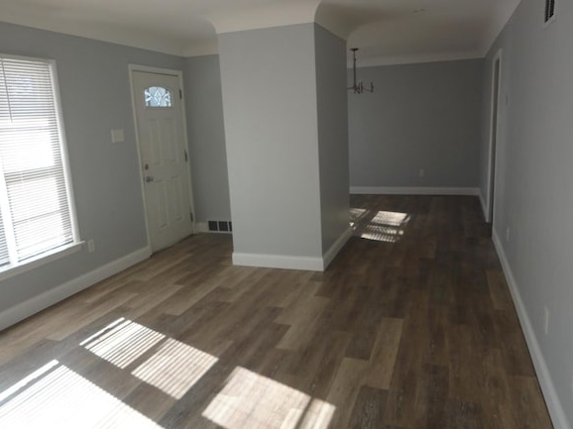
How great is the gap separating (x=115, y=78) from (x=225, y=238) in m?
2.29

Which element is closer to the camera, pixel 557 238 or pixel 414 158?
pixel 557 238

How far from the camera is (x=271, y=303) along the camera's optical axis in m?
3.73

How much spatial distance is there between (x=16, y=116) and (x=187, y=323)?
207 centimetres

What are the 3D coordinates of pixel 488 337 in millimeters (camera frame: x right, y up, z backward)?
(1310, -798, -3003)

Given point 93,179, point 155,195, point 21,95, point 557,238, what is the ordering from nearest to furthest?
point 557,238 → point 21,95 → point 93,179 → point 155,195

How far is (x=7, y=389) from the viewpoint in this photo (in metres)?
2.67

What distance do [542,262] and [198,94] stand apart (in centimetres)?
441

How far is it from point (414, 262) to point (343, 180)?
123 centimetres

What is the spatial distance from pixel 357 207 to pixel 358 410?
17.0 ft

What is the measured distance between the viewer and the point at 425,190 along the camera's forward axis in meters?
8.22

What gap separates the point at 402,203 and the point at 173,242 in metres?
3.81

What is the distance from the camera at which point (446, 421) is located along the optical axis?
2.22 m

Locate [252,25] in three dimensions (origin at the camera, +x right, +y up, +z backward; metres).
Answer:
(-0.31, 1.71, -4.15)

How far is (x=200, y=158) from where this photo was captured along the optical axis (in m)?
5.93

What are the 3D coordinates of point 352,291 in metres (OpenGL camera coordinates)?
(0.56, -0.65, -3.90)

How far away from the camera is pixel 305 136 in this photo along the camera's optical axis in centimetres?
423

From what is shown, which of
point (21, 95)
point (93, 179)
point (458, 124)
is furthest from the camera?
point (458, 124)

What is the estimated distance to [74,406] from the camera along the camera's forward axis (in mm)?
2482

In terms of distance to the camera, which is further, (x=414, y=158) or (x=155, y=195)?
(x=414, y=158)

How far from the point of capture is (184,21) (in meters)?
4.32

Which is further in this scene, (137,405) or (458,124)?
(458,124)

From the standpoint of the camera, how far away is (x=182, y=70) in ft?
18.7
